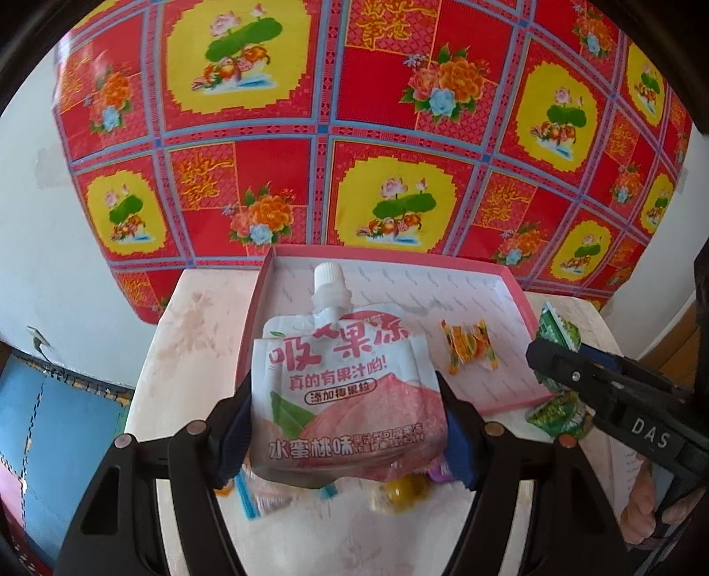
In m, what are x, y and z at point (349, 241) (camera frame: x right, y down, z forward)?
(0.006, -0.062, 0.273)

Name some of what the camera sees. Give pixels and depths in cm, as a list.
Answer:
- peach jelly pouch (341,390): 9.3 cm
- orange wrapped sweet (470,352): 21.5 cm
- pale table (195,336): 22.1 cm
- white screw cap (329,271): 13.5 cm
- pink box (525,305): 25.4 cm

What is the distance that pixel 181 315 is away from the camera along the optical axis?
23.3 centimetres

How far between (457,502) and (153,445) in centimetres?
19.9

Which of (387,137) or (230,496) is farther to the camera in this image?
(387,137)

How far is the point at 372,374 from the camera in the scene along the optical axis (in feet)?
0.317

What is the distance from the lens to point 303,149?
197 millimetres

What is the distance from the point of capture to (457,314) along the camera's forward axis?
272 millimetres

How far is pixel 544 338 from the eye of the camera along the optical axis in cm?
12.3

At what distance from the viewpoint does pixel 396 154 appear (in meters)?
0.203

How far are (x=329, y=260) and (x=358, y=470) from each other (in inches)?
9.01

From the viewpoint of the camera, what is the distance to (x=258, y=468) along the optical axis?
0.077 meters

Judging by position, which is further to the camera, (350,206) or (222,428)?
(350,206)

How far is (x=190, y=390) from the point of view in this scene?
186 mm

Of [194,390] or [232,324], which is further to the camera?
[232,324]

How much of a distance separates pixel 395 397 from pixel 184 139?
245 millimetres

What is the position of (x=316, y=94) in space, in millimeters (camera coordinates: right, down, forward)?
(-20, -157, 161)

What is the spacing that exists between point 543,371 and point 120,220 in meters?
0.397
